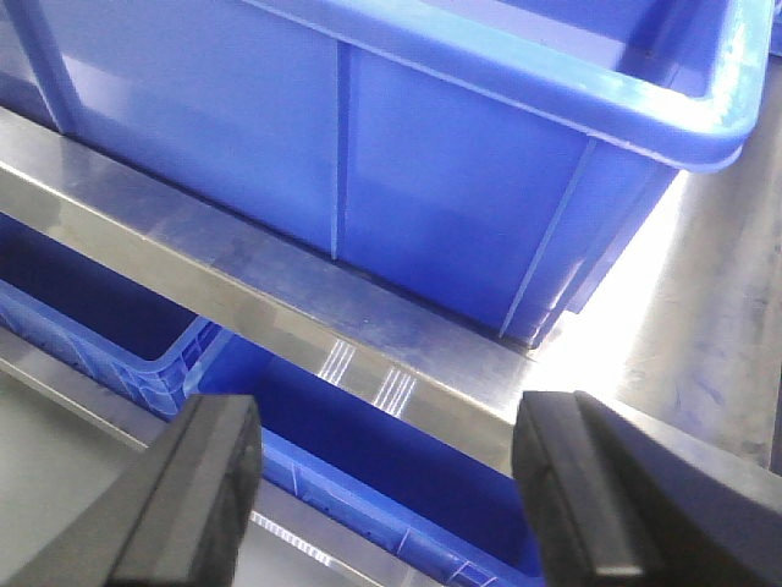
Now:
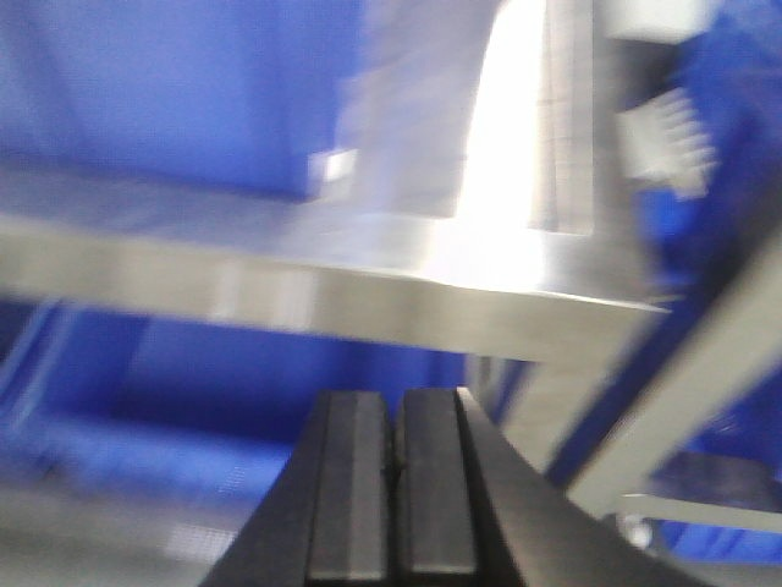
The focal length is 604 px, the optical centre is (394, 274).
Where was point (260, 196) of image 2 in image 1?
[500, 343]
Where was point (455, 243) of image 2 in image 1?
hidden
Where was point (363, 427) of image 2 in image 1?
on the gripper
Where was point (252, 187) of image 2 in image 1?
[493, 331]
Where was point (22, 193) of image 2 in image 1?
[305, 279]
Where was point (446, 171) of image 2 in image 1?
[678, 368]
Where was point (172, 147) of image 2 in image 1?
[440, 280]
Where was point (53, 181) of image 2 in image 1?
[331, 274]
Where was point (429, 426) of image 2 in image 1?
on the gripper
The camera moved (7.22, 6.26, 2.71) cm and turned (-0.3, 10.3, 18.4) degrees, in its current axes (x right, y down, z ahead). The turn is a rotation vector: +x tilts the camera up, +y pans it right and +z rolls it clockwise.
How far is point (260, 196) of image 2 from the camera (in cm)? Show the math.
Match in image 1: (500, 343)
Lens distortion: small
Corrected for the turn = (500, 343) rotated by (0.3, -10.3, -18.4) degrees = (408, 319)
Shift in x = 408 - 260 = 148 px
Pixels from centre = 408 - 394 = 14 px
Depth = (focal length × move right - pixels from centre × move ahead) / shift = (604 × 7.22 - 14 × 2.71) / 148 = (4360.88 - 37.94) / 148 = 4322.94 / 148 = 29.2 cm
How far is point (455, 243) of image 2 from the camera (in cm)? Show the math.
Match in image 1: hidden, so can't triangulate
Estimated depth ≈ 27.7 cm
